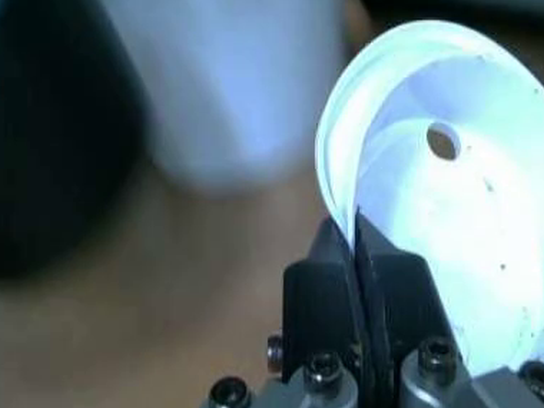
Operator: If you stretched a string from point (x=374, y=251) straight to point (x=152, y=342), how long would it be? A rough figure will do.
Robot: Around 44 centimetres.
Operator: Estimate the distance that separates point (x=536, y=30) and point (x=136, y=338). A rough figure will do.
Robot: Just about 69 centimetres.
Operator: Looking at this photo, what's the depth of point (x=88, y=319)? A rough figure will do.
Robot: That's 57 centimetres.
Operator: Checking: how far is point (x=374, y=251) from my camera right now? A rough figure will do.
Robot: It's roughly 12 centimetres from the lens.
